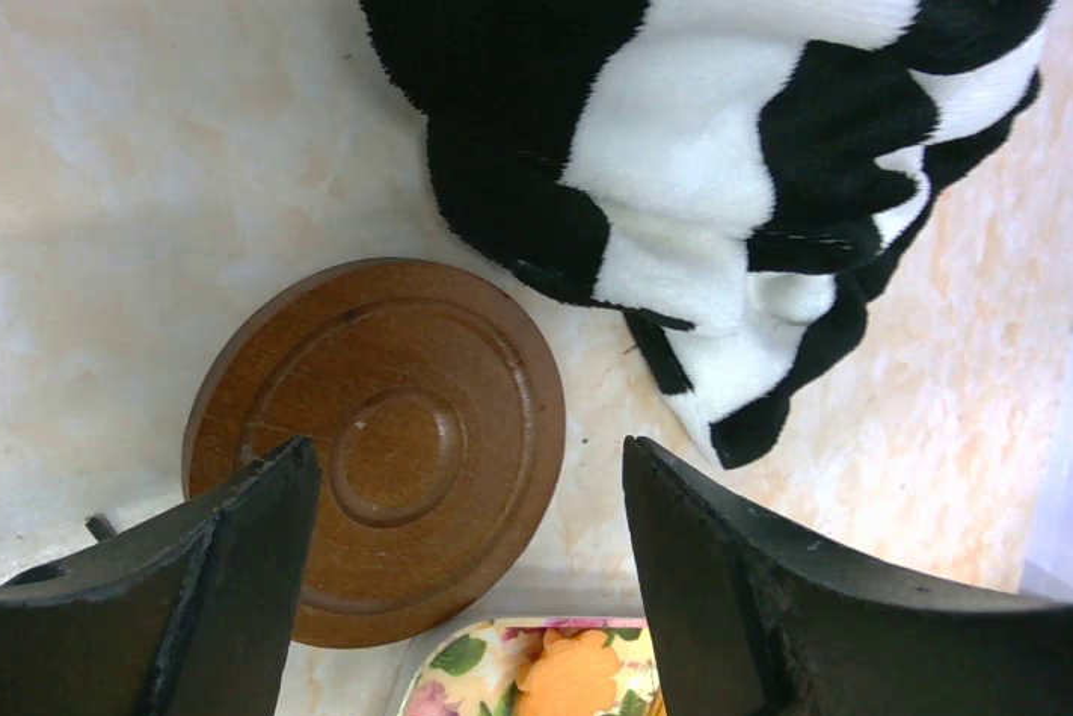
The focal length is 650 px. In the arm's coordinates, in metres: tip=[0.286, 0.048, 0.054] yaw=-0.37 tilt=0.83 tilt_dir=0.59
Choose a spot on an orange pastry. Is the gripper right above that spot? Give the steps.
Orange pastry: pixel (566, 683)
Spot straight below the gripper: (408, 415)
Gap right in the picture ~ 0.055 m
Gap up in the picture ~ -0.103 m
Picture right, in the arm's axes = (cos(yaw), sin(yaw)) = (cos(-0.37), sin(-0.37)) = (0.932, -0.362)
Picture up, in the arm's axes = (-sin(yaw), cos(yaw)) = (0.362, 0.932)
Move = gap right * picture right + gap up * picture up = 0.055 * (0.932, -0.362) + (-0.103) * (0.362, 0.932) = (0.014, -0.116) m
Target = tip + move = (0.286, 0.048) + (0.014, -0.116) = (0.300, -0.068) m
Distance to move = sqrt(0.014**2 + (-0.116)**2) = 0.117 m
Lined up (within 0.02 m)? 0.117 >= 0.02, so no
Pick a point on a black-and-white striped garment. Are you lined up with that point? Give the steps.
Black-and-white striped garment: pixel (699, 151)
Spot straight below the gripper: (408, 415)
Gap right in the picture ~ 0.057 m
Gap up in the picture ~ 0.066 m
Picture right, in the arm's axes = (cos(yaw), sin(yaw)) = (cos(-0.37), sin(-0.37)) = (0.932, -0.362)
Picture up, in the arm's axes = (-sin(yaw), cos(yaw)) = (0.362, 0.932)
Move = gap right * picture right + gap up * picture up = 0.057 * (0.932, -0.362) + 0.066 * (0.362, 0.932) = (0.077, 0.041) m
Target = tip + move = (0.286, 0.048) + (0.077, 0.041) = (0.363, 0.089) m
Distance to move = sqrt(0.077**2 + 0.041**2) = 0.087 m
Lined up (within 0.02 m)? 0.087 >= 0.02, so no
